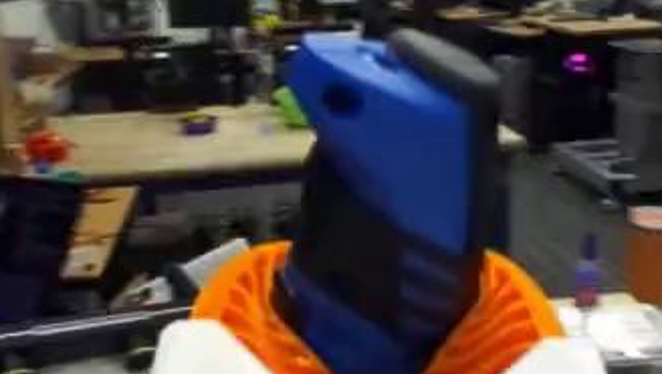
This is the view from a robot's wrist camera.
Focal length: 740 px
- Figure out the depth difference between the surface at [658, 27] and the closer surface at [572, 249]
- 1.08 m
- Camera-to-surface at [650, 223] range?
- 1.40 m
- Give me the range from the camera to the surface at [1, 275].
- 1.11 m
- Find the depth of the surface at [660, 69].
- 4.00 m
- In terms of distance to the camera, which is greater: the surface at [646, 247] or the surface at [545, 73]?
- the surface at [545, 73]
